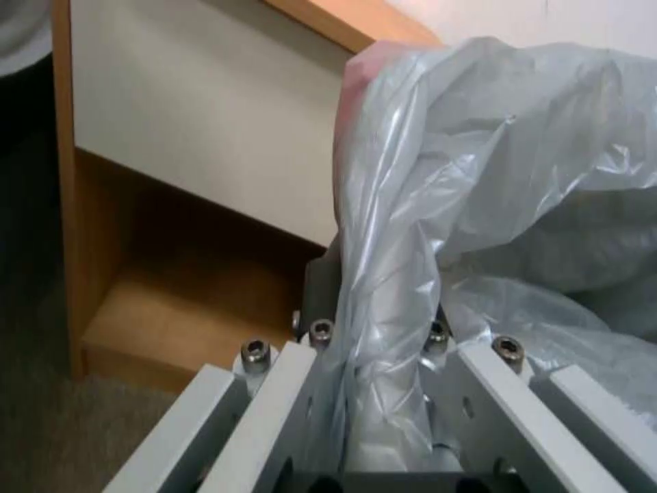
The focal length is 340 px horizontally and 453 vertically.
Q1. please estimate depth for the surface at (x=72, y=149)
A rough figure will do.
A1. About 28 cm.

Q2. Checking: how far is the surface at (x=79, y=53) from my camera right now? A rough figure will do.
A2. About 25 cm.

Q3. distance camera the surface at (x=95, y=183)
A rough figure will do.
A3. About 33 cm.

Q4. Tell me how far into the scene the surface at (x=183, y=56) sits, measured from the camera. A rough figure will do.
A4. About 25 cm.

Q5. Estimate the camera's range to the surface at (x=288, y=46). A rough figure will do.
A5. About 25 cm.

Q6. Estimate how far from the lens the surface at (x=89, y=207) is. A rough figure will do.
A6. About 34 cm.

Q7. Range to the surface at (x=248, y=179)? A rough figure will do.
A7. About 30 cm.

